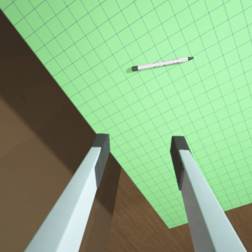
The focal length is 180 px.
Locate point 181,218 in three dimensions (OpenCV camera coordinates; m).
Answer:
(0.190, 0.319, 0.589)

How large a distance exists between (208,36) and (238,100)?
164mm

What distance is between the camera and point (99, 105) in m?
0.43

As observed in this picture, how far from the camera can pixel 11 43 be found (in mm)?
780

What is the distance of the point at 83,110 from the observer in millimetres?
439

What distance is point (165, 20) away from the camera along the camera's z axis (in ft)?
1.10

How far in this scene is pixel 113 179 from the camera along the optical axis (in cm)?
100.1

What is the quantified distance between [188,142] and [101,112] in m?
0.24

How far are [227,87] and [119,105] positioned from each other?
0.822ft

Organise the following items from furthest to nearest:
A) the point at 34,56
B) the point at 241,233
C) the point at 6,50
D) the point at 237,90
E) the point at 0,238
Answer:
the point at 241,233
the point at 34,56
the point at 6,50
the point at 0,238
the point at 237,90

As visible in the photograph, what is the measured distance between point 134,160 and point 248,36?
0.39m

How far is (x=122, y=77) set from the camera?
39.4 centimetres

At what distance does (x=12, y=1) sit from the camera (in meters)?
0.35

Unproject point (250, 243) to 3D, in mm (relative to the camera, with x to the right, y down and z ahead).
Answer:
(1291, 1217, 1722)

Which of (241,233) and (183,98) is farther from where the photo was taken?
(241,233)

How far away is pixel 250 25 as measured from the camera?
1.060 feet

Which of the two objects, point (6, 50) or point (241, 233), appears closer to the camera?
point (6, 50)
